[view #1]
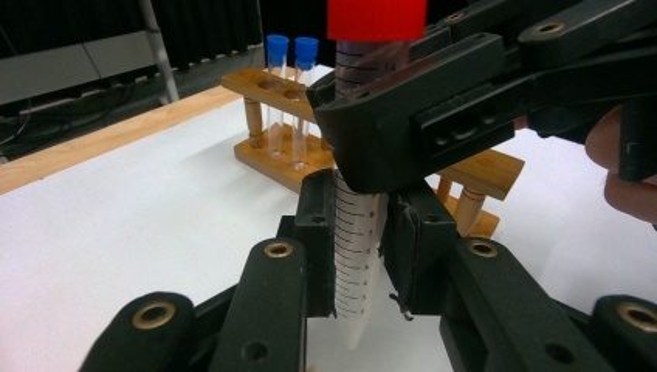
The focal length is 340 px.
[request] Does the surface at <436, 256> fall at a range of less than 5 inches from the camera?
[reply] Yes
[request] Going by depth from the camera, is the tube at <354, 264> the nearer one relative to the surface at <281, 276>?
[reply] No
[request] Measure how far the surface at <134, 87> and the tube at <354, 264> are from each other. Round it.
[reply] 87 inches
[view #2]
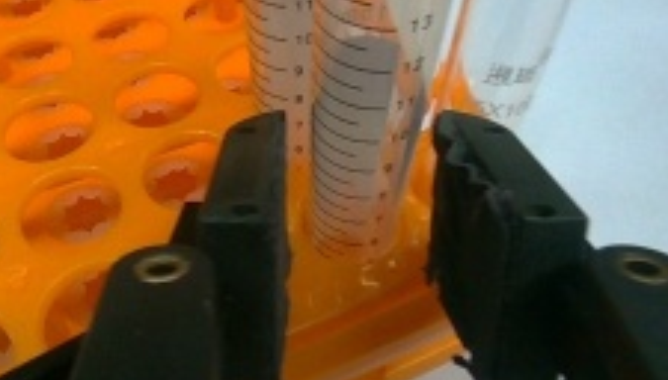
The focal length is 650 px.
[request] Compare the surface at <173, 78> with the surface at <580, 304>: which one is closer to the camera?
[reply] The surface at <580, 304>
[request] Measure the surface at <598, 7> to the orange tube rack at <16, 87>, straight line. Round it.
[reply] 8 inches
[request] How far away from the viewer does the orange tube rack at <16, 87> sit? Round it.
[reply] 5 inches
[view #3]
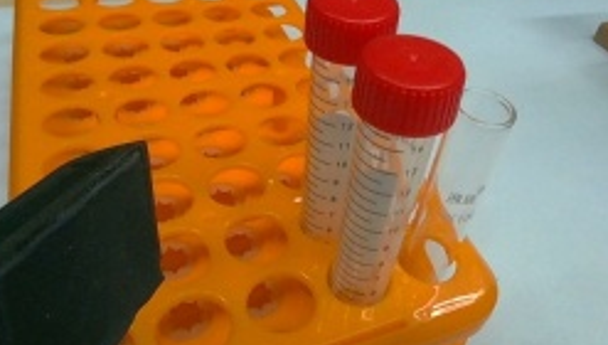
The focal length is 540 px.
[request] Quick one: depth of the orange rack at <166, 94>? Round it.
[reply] 8 inches
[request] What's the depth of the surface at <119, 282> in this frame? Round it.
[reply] 3 inches
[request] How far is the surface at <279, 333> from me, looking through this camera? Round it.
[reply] 5 inches
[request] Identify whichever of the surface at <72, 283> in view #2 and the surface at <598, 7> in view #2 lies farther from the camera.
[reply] The surface at <598, 7> in view #2
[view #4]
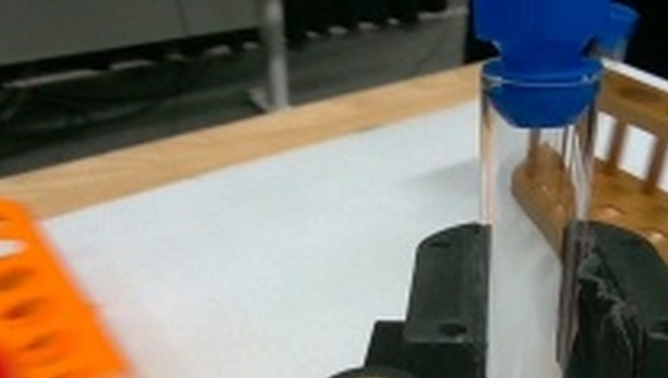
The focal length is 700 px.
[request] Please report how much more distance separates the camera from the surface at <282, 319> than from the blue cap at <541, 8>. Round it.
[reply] 10 inches
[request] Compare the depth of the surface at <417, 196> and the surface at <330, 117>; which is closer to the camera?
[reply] The surface at <417, 196>
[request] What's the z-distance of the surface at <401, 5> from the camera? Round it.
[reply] 102 inches
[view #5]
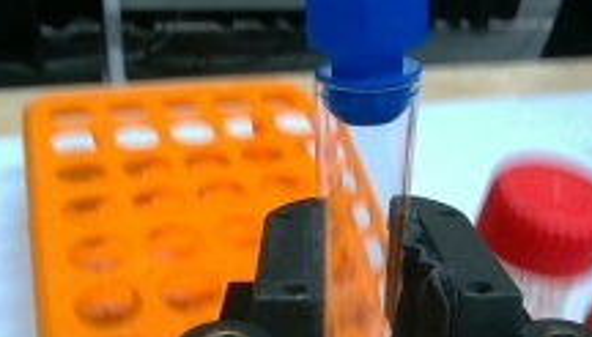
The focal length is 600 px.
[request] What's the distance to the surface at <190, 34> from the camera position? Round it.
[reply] 83 inches
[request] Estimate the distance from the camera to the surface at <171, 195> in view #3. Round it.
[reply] 7 inches
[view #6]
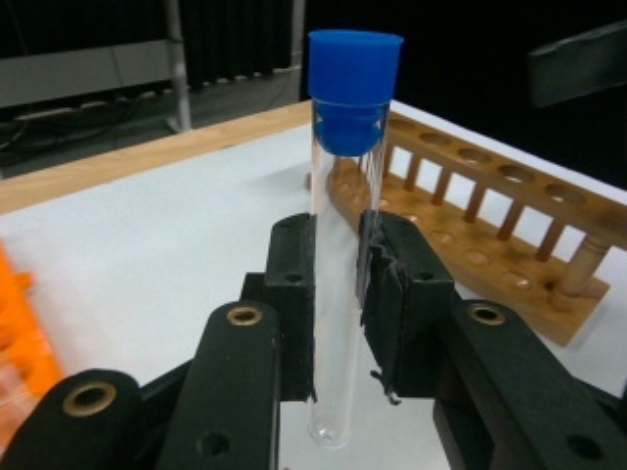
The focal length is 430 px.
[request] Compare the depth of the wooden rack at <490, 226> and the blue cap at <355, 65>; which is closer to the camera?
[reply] The blue cap
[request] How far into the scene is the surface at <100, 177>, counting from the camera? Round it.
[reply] 17 inches
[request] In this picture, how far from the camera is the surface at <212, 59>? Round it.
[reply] 88 inches
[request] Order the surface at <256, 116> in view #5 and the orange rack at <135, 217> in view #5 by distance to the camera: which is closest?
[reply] The orange rack at <135, 217> in view #5
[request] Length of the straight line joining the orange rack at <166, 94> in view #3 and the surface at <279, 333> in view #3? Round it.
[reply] 4 inches
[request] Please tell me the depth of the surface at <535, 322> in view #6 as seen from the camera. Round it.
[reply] 11 inches
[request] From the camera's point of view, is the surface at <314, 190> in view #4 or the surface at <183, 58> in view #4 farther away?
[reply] The surface at <183, 58> in view #4
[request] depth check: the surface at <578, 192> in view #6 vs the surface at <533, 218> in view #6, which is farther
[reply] The surface at <533, 218> in view #6
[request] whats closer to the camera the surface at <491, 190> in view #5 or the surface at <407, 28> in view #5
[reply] The surface at <407, 28> in view #5
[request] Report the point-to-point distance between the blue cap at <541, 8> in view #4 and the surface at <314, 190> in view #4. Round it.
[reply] 14 inches
